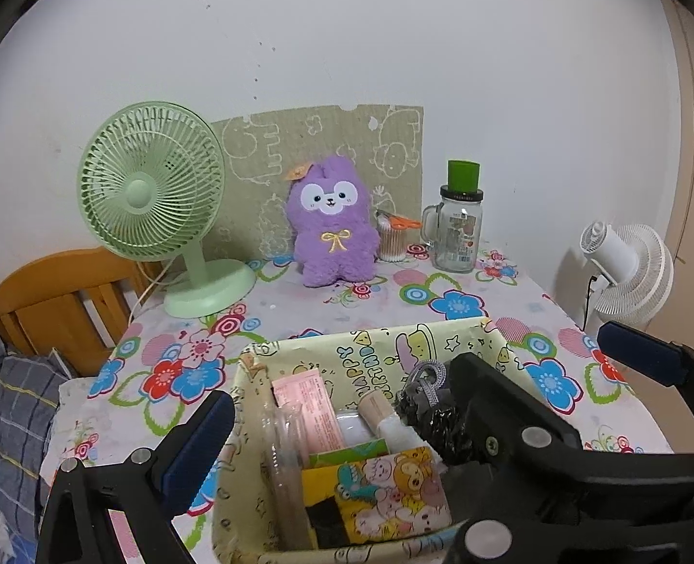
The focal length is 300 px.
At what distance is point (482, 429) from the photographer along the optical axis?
64 mm

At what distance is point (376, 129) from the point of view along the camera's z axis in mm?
501

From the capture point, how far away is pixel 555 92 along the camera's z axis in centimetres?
45.7

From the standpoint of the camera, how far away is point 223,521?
0.098 m

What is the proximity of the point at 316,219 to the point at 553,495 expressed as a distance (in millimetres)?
451

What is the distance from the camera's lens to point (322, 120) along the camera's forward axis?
0.483 metres

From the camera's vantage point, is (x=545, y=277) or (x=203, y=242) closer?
(x=203, y=242)

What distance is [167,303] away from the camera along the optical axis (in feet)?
1.450

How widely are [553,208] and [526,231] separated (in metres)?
0.105

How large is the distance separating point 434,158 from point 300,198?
277mm

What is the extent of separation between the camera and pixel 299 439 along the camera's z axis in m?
0.185

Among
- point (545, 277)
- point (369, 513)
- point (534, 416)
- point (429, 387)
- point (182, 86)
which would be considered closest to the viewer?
point (534, 416)

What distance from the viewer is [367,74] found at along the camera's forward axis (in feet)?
1.462

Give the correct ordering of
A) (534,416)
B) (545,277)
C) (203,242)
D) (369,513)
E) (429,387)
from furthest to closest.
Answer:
(545,277) > (203,242) > (429,387) > (369,513) > (534,416)

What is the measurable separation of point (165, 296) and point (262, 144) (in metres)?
0.321

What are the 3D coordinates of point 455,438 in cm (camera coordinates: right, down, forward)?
(6.8, 9.8, 16.1)

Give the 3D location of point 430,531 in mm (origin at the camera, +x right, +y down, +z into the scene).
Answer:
(41, 123, 105)

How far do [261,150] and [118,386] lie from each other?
451 mm

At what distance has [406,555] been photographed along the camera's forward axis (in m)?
0.083

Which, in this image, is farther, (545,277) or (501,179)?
(545,277)

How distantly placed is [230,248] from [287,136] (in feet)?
0.814

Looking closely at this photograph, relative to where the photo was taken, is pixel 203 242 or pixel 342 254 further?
pixel 203 242

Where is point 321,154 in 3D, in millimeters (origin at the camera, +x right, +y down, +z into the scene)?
(-48, -236, 514)
